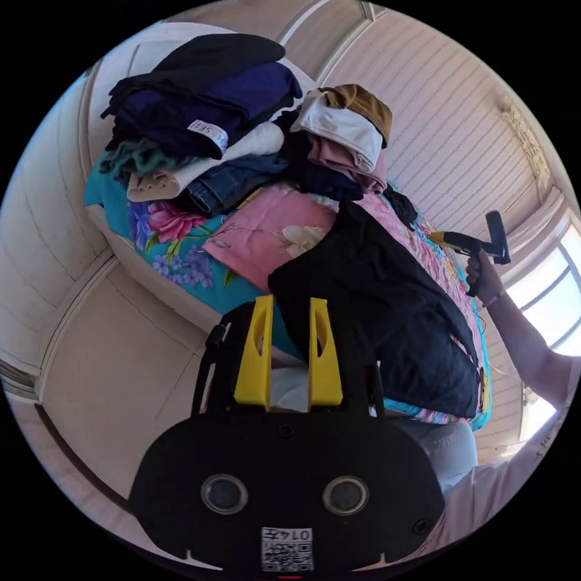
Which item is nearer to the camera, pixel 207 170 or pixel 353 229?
pixel 207 170

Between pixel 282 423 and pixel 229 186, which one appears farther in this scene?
pixel 229 186

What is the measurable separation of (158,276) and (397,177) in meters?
2.23

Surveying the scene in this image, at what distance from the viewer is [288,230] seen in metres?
0.30

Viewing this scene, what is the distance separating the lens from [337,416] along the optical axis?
0.05 meters

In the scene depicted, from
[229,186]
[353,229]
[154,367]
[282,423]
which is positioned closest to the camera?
[282,423]

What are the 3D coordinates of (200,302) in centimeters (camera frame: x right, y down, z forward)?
(-16.1, 0.9, 27.4)

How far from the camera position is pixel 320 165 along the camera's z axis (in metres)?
0.33

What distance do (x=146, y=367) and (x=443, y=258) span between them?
74.70 inches

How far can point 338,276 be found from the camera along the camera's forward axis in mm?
278

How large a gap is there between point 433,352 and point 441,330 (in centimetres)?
10.0

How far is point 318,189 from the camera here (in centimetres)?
37.7

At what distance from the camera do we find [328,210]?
0.39 meters

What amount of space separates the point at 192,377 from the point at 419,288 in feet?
2.80

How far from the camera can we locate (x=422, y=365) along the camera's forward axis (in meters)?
0.32

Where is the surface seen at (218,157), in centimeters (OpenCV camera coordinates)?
(-9.2, -17.3, 15.8)

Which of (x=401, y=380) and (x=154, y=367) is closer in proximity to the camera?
(x=401, y=380)

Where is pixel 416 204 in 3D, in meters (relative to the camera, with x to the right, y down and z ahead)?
(1.461, -1.082, 1.517)

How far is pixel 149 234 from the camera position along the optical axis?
0.24m

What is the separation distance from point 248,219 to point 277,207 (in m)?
0.08

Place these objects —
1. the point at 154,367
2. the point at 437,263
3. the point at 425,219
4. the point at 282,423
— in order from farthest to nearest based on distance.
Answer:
the point at 425,219 → the point at 437,263 → the point at 154,367 → the point at 282,423

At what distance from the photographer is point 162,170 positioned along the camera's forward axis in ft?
0.52

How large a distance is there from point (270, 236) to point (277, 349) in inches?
7.67
